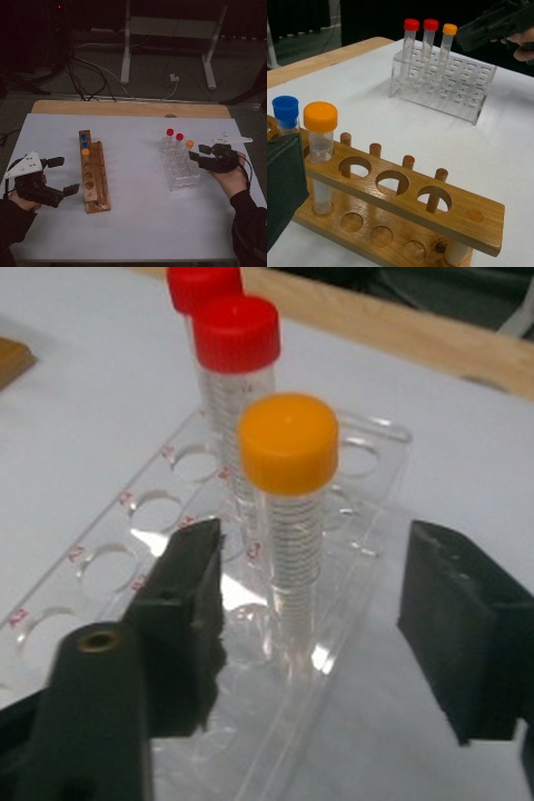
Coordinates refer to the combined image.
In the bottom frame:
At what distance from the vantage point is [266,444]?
0.095m

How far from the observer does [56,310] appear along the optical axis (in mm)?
382

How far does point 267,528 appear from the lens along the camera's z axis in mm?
115

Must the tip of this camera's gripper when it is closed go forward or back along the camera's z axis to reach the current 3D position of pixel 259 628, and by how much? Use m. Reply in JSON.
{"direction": "forward", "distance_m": 0.019}

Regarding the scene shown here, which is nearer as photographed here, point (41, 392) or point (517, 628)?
point (517, 628)

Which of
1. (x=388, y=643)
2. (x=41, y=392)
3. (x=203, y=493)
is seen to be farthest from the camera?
(x=41, y=392)

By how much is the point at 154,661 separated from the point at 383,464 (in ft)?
0.369

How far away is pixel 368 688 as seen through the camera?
18.5 cm

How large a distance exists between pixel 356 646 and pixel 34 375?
11.10 inches

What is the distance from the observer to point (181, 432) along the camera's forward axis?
0.175 m

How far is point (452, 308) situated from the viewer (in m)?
1.529

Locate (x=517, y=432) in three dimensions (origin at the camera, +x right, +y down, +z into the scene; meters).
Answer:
(0.140, -0.056, 0.268)

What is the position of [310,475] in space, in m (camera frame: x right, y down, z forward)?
(0.009, -0.012, 0.096)

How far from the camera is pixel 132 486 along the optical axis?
6.30 inches

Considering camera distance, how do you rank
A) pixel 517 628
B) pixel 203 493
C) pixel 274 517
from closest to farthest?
pixel 517 628, pixel 274 517, pixel 203 493

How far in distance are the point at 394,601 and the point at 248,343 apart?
0.446 ft

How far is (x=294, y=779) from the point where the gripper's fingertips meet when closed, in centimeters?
9.6

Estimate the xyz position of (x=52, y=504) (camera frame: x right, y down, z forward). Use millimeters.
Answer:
(-113, -16, 253)

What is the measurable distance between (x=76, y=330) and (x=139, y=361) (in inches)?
2.84

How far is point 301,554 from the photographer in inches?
4.74

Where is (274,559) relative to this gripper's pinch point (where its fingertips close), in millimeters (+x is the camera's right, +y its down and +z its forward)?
(-7, 0, 13)

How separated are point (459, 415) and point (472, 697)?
239 millimetres

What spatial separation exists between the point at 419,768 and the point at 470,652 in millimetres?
113

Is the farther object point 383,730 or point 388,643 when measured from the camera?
point 388,643

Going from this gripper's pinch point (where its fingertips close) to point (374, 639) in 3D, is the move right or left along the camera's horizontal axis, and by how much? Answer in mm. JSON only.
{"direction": "right", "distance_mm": 35}

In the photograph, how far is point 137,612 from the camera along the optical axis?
0.074 metres

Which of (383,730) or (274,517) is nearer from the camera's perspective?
(274,517)
